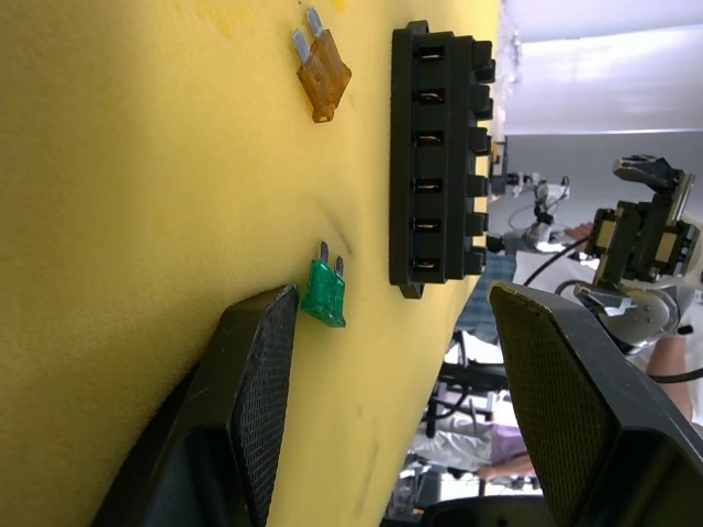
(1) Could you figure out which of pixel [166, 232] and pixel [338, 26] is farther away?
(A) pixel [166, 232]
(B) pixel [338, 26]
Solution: B
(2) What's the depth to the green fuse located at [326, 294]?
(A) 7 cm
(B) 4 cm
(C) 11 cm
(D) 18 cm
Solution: C
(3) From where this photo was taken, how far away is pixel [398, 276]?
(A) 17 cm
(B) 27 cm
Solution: A
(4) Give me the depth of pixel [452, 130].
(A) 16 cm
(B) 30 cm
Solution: A
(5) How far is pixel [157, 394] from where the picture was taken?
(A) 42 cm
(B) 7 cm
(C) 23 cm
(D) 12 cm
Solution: B
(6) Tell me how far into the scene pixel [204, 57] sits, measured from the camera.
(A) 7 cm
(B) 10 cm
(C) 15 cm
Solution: A
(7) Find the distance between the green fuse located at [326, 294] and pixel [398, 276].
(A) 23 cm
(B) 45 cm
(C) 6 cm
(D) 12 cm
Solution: C
